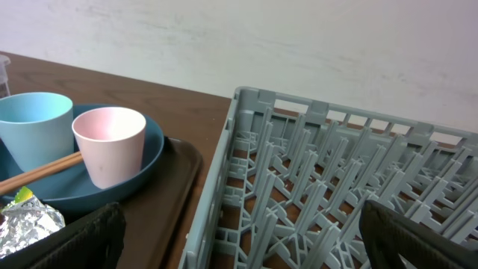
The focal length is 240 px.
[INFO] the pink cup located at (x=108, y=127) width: 6.8 centimetres
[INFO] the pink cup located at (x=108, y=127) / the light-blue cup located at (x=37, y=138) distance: 7.1 centimetres
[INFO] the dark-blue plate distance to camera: 28.3 centimetres
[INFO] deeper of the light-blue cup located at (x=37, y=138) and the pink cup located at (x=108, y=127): the pink cup
